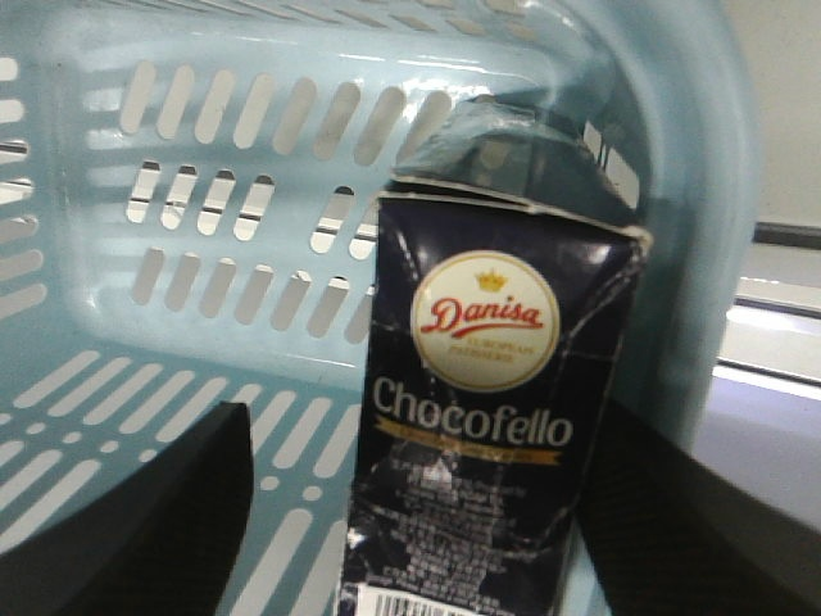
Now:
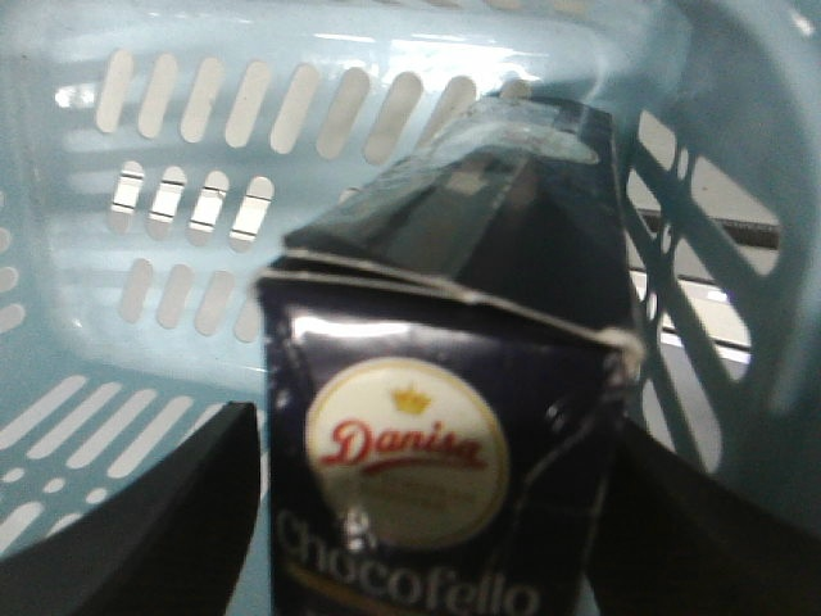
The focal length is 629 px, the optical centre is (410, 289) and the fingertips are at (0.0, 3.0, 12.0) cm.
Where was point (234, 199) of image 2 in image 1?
[239, 194]
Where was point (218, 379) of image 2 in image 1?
[218, 357]
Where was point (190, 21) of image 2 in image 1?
[206, 37]
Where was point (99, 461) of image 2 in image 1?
[112, 420]
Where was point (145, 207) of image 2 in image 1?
[160, 199]
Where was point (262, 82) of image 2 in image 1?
[267, 92]
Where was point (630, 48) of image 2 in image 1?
[575, 68]
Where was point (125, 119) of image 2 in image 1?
[145, 122]
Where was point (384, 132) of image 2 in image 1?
[371, 138]
